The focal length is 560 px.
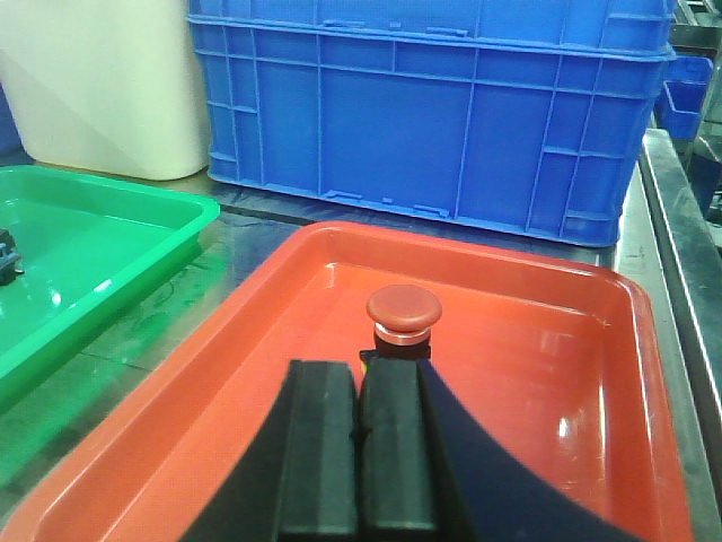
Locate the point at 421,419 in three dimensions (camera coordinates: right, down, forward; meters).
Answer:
(0.011, 0.030, 0.101)

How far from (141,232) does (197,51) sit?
0.599ft

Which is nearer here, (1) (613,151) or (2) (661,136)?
(1) (613,151)

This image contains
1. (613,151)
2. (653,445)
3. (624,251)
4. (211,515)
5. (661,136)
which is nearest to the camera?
(211,515)

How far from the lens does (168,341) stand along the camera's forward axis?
37.5cm

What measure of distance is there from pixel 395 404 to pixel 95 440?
21.2cm

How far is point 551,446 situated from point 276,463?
10.08 inches

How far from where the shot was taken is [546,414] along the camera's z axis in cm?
32.2

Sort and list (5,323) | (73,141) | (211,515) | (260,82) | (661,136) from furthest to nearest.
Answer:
(661,136) > (73,141) > (260,82) > (5,323) > (211,515)

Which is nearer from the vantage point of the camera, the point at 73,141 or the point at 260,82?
the point at 260,82

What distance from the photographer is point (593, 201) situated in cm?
47.7

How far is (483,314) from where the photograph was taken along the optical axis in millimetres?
405

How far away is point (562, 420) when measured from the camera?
0.318 meters

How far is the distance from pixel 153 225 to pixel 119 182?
0.057 m

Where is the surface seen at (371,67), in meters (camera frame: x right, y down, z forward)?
(0.009, -0.163, 0.488)

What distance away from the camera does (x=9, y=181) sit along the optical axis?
551mm

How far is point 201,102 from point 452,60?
280 millimetres

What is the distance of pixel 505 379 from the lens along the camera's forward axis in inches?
13.63

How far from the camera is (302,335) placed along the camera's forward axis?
1.243 feet

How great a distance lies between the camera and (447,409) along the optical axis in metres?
0.098

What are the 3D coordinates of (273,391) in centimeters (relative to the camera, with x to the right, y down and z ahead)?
(-5.2, 8.2, 33.2)

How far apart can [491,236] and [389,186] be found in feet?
0.352

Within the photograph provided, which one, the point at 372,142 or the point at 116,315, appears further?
the point at 372,142
